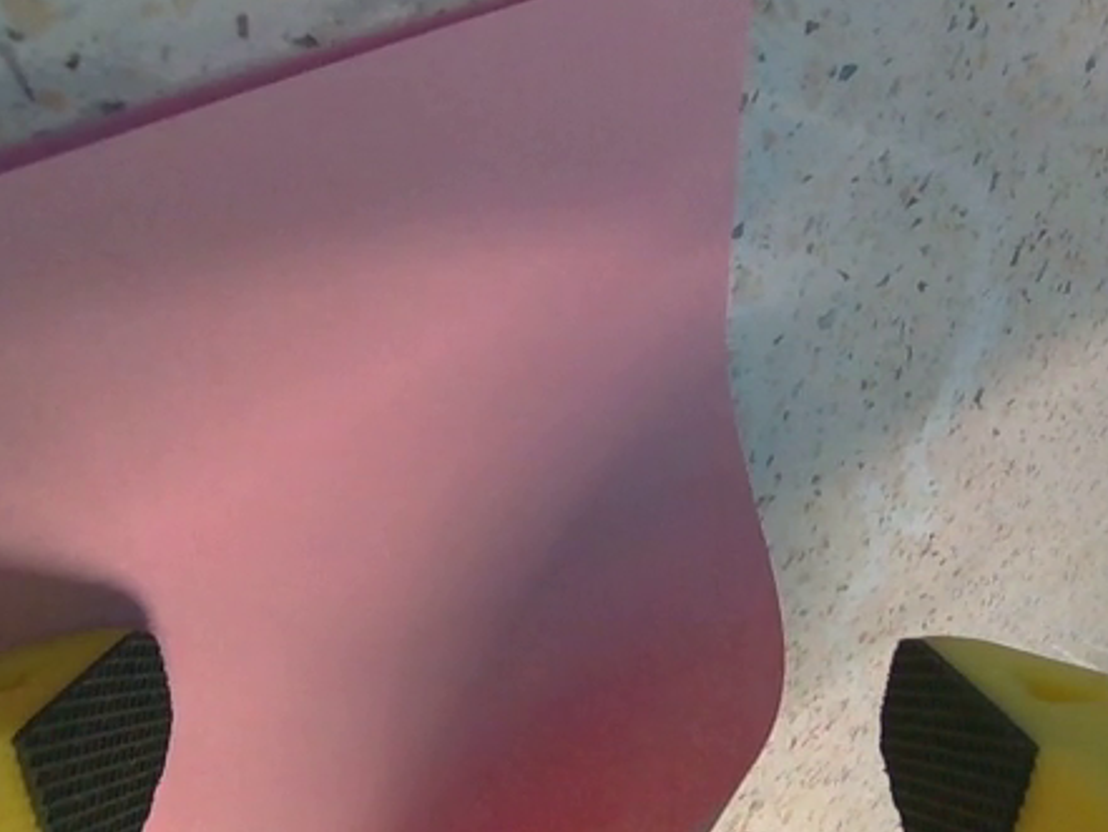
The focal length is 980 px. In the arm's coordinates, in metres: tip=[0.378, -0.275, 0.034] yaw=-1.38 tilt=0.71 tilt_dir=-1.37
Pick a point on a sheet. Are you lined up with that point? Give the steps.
Sheet: at (332, 418)
Going straight down, the gripper lands at: (387, 554)
Offset right in the image: about -0.005 m
Offset up in the image: about 0.020 m
Image right, in the arm's axes = (cos(yaw), sin(yaw)) = (cos(-1.38), sin(-1.38)) = (0.190, -0.982)
Image up, in the arm's axes = (-sin(yaw), cos(yaw)) = (0.982, 0.190)
Move = offset right * image right + offset up * image up = -0.005 * (0.190, -0.982) + 0.020 * (0.982, 0.190) = (0.019, 0.009) m
New position = tip + move = (0.378, -0.275) + (0.019, 0.009) = (0.397, -0.266) m
Distance to move = sqrt(0.019^2 + 0.009^2) = 0.021 m
Lined up (within 0.02 m)? 0.021 >= 0.02, so no
